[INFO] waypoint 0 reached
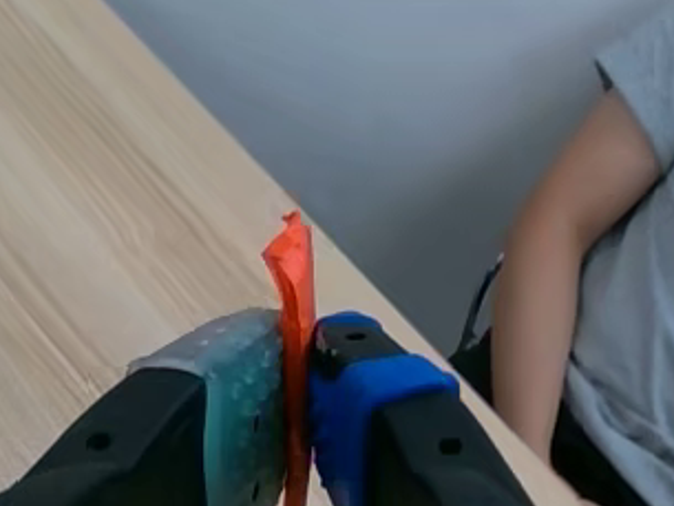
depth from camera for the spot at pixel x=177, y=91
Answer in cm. 69.0 centimeters
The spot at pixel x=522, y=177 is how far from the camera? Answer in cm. 103.3 centimeters
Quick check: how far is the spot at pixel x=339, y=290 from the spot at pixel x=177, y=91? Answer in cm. 22.0 centimeters
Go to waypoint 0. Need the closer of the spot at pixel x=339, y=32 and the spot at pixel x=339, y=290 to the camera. the spot at pixel x=339, y=290
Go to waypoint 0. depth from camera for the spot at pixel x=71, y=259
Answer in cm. 53.0 centimeters
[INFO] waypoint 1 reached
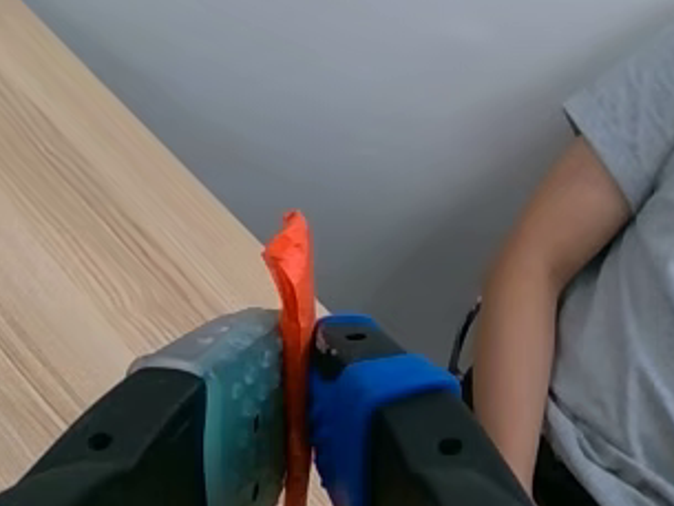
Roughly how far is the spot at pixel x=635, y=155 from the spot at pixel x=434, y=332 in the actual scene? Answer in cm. 44.5 centimeters
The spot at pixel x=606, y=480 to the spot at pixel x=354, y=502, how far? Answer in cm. 70.4 centimeters
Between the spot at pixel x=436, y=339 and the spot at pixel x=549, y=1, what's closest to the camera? the spot at pixel x=549, y=1
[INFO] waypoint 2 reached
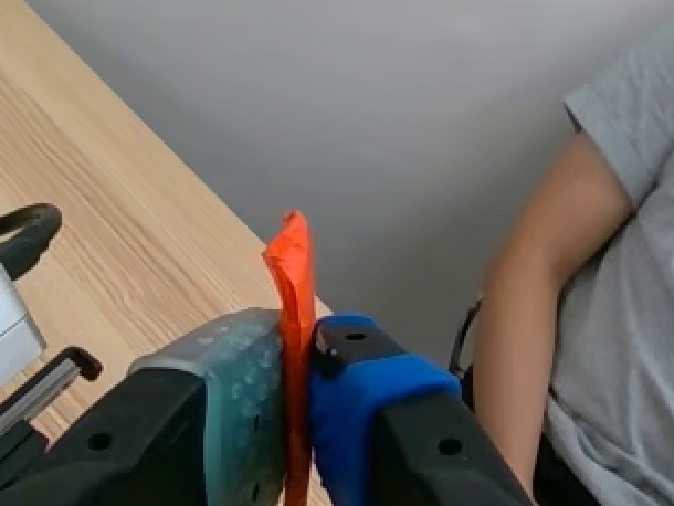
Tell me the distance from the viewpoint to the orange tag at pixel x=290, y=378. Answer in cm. 12.3 centimeters
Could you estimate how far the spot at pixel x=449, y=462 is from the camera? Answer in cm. 8.6 centimeters
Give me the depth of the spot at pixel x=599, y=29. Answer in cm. 91.4 centimeters
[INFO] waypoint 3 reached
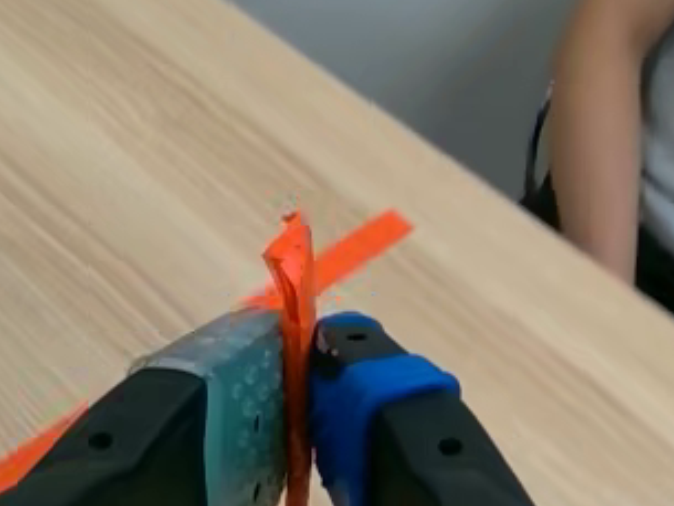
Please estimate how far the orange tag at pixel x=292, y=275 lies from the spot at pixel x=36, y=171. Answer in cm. 38.6 centimeters
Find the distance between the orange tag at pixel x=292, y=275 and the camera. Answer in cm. 12.1 centimeters
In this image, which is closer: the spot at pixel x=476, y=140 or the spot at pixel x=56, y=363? the spot at pixel x=56, y=363
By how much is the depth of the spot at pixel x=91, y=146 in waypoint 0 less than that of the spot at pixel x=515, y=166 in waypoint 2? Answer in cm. 41.1 centimeters
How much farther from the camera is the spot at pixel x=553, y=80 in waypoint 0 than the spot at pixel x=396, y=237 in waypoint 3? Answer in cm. 47.3 centimeters
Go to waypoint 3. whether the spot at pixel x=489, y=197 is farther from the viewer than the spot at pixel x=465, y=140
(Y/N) N
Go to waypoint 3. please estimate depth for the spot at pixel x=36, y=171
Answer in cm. 47.3 centimeters
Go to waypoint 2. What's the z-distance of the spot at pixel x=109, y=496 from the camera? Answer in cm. 7.9 centimeters
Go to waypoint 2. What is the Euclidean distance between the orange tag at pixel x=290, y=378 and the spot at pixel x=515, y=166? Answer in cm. 93.1 centimeters
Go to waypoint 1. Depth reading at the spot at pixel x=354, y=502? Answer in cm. 10.7 centimeters
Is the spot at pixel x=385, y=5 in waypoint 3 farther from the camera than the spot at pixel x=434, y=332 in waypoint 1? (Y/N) N
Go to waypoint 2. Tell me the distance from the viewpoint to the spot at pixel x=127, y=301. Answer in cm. 58.4 centimeters
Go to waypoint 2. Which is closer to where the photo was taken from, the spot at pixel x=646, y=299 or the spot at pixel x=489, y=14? the spot at pixel x=646, y=299
